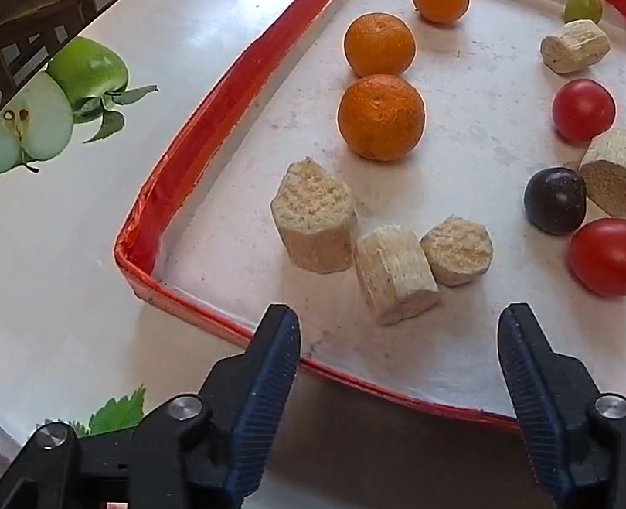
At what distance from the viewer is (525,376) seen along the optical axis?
0.092 metres

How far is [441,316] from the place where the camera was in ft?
0.551

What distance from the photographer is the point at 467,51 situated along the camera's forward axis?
238 millimetres

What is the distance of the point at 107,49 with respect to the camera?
0.223 metres

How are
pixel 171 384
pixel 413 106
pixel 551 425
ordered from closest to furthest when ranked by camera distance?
pixel 551 425 → pixel 171 384 → pixel 413 106

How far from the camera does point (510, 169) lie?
199mm

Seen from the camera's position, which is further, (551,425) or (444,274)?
(444,274)

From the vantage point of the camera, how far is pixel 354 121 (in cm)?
18.2

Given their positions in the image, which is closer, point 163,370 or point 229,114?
point 163,370

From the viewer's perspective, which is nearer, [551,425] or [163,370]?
[551,425]

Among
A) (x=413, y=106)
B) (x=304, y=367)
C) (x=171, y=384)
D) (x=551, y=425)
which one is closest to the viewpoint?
(x=551, y=425)

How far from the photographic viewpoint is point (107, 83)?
218 millimetres

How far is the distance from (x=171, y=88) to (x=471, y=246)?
0.538 feet

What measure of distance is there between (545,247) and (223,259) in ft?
0.424

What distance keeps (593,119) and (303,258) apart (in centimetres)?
14.8

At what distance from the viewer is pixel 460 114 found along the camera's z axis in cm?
21.5

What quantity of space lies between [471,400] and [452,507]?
1.53 inches

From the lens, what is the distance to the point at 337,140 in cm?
20.7

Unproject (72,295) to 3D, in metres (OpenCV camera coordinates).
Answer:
(-0.096, 0.019, 0.173)

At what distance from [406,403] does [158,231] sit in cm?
10.5

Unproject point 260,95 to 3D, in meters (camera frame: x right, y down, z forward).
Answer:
(-0.026, -0.073, 0.213)

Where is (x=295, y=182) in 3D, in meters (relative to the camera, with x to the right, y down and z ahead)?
(-0.006, -0.024, 0.160)

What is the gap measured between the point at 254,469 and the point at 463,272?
10.2 centimetres
